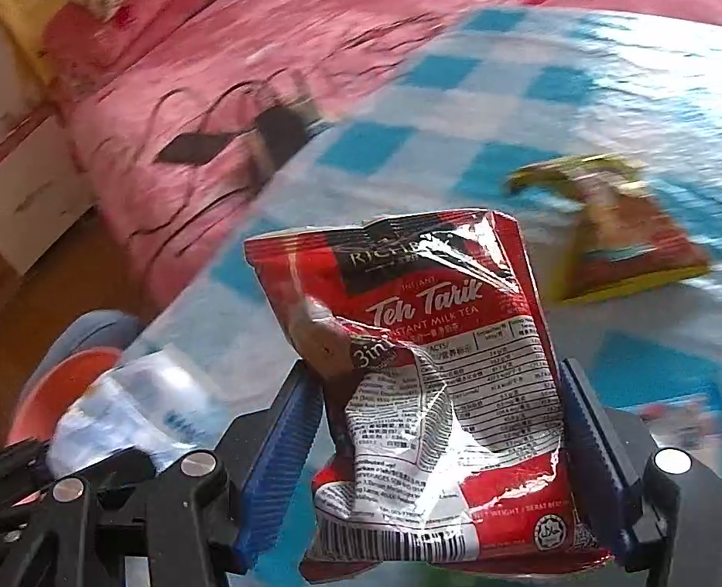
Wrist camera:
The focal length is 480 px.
From where the picture was taken, pixel (114, 384) is about 0.211 m away.
Measured point to point, pixel (355, 522) and pixel (114, 384) are 0.176 m apart.
The image puts pixel (494, 233) at a depth of 0.128 m.
The depth of pixel (360, 303) is 0.116 m.
